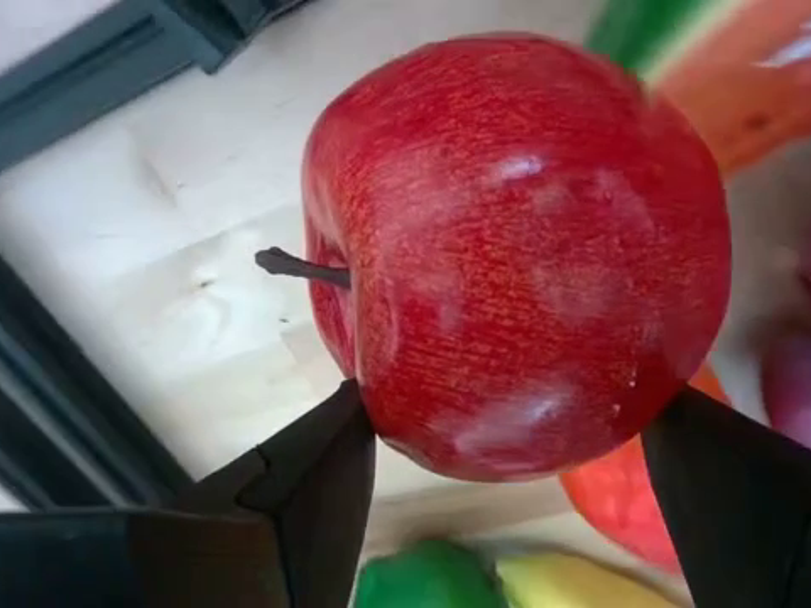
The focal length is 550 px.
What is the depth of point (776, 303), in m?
0.189
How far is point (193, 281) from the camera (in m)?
0.215
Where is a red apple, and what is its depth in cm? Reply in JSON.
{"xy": [517, 254], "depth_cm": 7.5}
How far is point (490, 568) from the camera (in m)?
0.260
